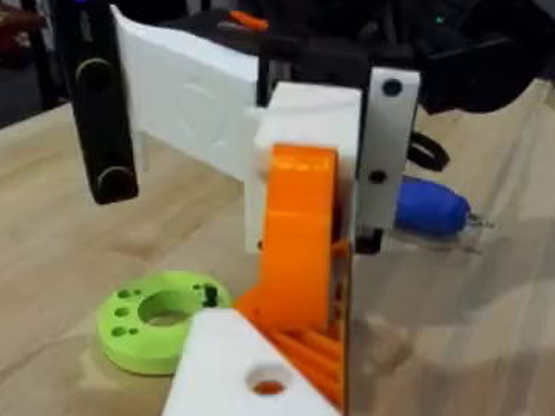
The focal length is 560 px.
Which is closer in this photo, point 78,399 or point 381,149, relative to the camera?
point 381,149

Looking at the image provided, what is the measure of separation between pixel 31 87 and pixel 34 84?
55 mm

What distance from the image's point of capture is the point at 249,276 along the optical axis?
17.80 inches

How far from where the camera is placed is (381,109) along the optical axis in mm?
206

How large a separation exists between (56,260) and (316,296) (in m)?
0.387

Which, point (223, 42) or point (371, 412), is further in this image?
point (223, 42)

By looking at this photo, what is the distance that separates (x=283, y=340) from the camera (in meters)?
0.128

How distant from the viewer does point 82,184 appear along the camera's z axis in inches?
22.80

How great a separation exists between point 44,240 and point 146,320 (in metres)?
0.151

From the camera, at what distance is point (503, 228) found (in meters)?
0.513

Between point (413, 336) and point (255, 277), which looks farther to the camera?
point (255, 277)

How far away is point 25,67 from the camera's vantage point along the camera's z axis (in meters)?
3.527

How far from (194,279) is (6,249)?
0.173 m

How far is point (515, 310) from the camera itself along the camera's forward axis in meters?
0.415

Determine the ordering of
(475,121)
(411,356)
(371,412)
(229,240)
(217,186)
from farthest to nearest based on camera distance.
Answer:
1. (475,121)
2. (217,186)
3. (229,240)
4. (411,356)
5. (371,412)

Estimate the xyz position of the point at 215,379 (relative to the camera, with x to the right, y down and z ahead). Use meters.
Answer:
(-0.012, 0.034, 0.112)

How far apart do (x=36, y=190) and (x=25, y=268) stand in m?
0.125

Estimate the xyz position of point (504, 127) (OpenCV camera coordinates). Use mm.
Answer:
(300, -107, 721)

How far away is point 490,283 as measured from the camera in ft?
1.452

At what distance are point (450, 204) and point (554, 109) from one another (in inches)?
16.43

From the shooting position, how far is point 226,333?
12.4cm

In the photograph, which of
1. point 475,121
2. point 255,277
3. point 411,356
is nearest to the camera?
point 411,356

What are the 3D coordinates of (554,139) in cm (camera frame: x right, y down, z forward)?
(35.3, -8.7, 68.9)
